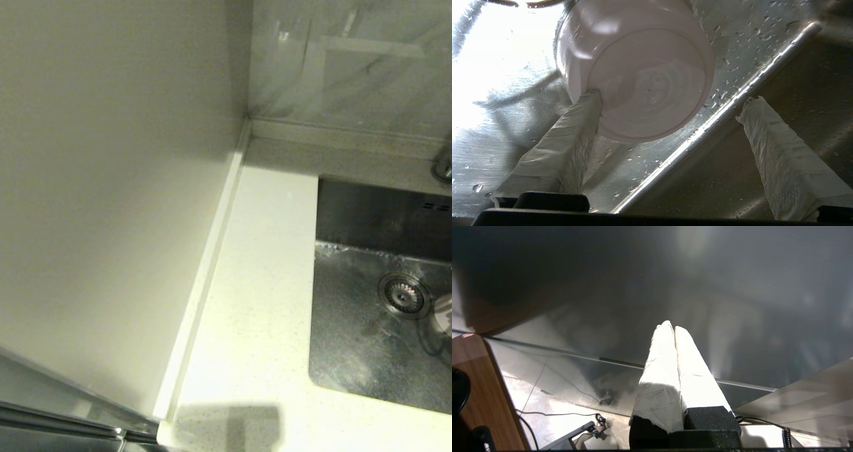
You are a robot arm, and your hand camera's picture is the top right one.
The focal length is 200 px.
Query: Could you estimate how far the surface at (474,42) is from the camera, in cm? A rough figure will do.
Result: about 12cm
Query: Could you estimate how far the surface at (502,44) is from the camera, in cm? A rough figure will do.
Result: about 12cm
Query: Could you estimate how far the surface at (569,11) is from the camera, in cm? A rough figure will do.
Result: about 13cm
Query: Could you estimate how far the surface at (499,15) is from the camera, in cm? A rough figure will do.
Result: about 12cm
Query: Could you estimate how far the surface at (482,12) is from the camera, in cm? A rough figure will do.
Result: about 12cm
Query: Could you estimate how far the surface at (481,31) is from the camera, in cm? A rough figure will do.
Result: about 12cm
